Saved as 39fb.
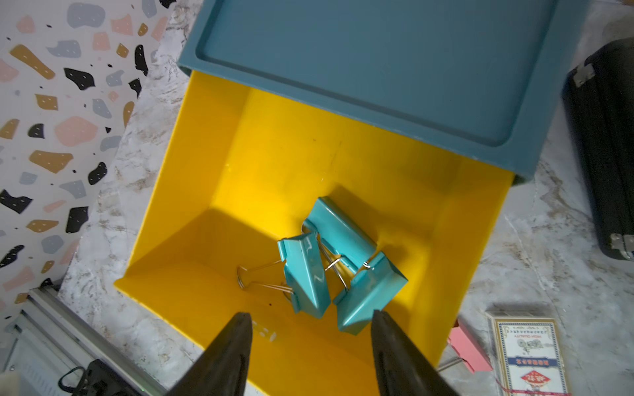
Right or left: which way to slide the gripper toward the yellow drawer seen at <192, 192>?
left
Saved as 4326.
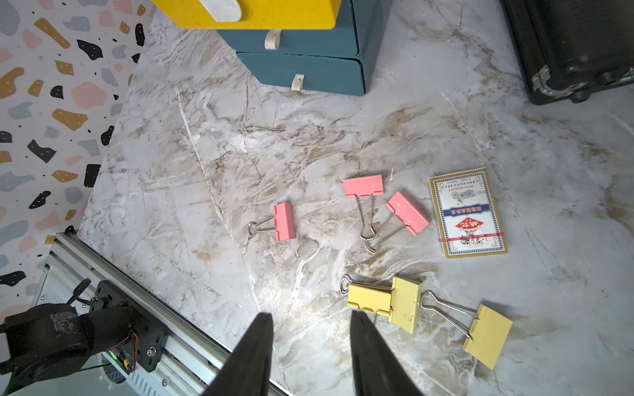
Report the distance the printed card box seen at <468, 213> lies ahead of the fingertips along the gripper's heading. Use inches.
6.0 in
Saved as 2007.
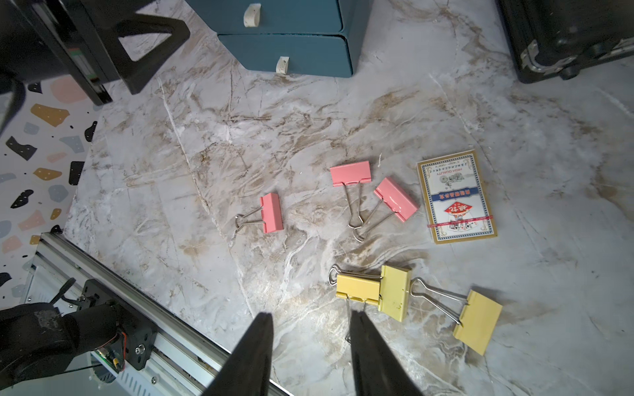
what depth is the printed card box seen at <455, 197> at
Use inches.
9.5 in
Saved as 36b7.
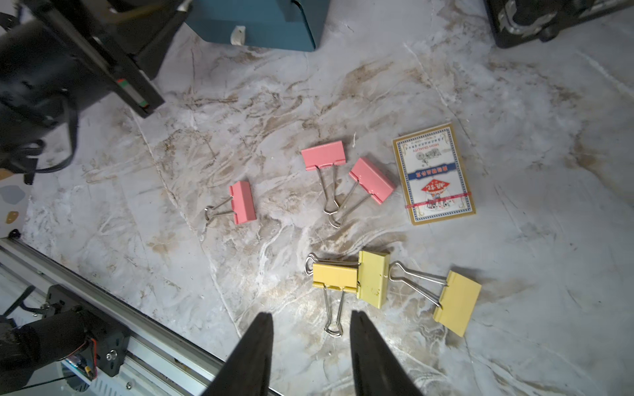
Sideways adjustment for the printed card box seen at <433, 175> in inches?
right 4.8 in
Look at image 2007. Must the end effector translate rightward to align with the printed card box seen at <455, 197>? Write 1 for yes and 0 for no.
1
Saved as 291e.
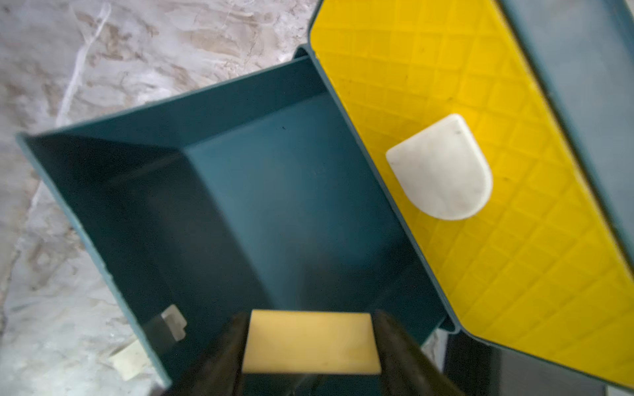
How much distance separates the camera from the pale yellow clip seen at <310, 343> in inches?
3.1 in
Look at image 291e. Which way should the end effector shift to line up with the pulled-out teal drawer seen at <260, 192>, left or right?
left
